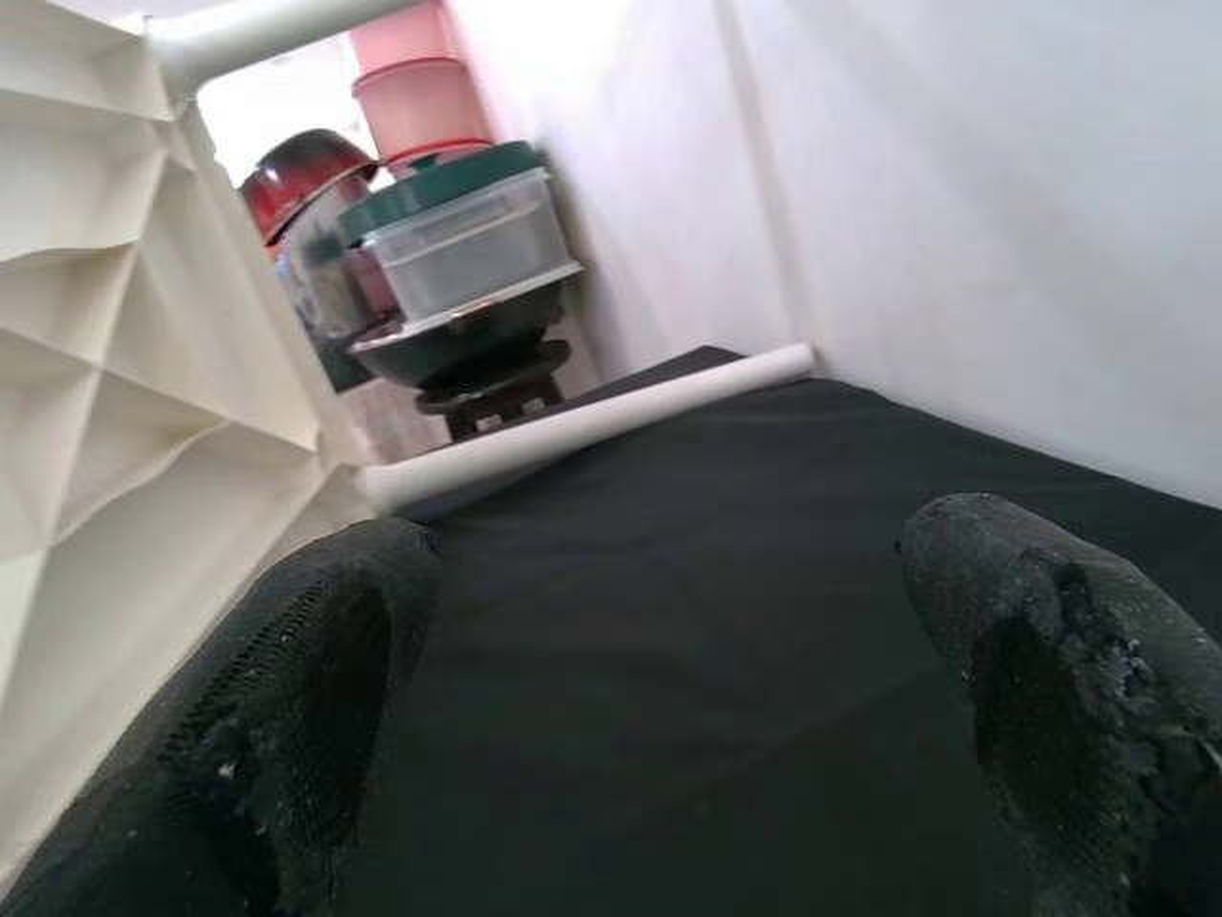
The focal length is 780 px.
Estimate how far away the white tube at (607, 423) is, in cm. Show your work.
Physical span: about 43.7 cm
Endpoints: (365, 493), (815, 363)
Span in pixels = sqrt((815 - 365)^2 + (493 - 363)^2) = 468 px
Depth = focal length * physical span / span in pixels = 780 * 43.7 / 468 = 72.8 cm
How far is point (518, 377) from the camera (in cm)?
118.6
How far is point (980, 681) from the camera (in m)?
0.082
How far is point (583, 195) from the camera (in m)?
1.110
